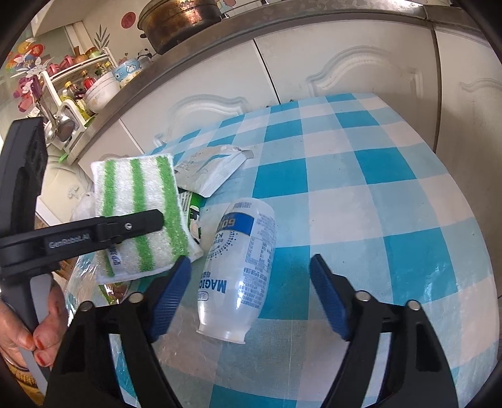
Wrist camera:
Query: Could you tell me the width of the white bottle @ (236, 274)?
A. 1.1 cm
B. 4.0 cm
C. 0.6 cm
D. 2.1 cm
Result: B
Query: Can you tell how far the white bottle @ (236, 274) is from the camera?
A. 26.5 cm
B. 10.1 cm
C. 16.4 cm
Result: B
